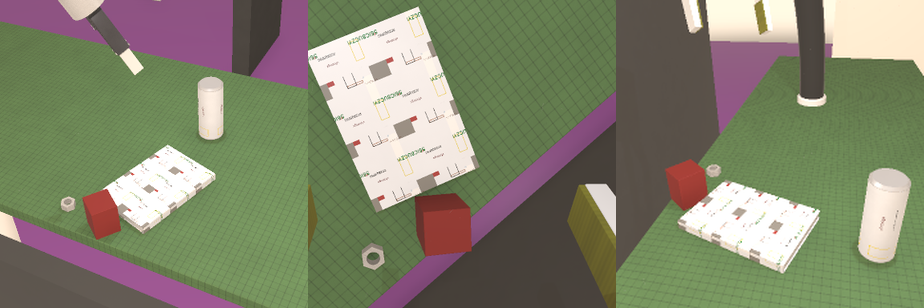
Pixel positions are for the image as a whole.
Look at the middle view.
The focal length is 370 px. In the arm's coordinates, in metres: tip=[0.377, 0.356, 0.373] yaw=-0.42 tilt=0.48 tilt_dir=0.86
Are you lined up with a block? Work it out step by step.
Block: pixel (443, 224)
Spot straight below the gripper: (389, 134)
Gap right in the picture ≈ 0.052 m
Gap up in the picture ≈ -0.093 m
Picture right, in the arm's axes = (cos(yaw), sin(yaw)) = (cos(-0.42), sin(-0.42)) = (0.913, -0.408)
Picture up, in the arm's axes = (-sin(yaw), cos(yaw)) = (0.408, 0.913)
Move = gap right × picture right + gap up × picture up = 0.052 × (0.913, -0.408) + (-0.093) × (0.408, 0.913) = (0.010, -0.106) m
New position = tip + move = (0.377, 0.356) + (0.010, -0.106) = (0.387, 0.250) m
Distance to move = √(0.010² + (-0.106)²) = 0.106 m
Lined up (within 0.02 m)? 0.106 ≥ 0.02, so no
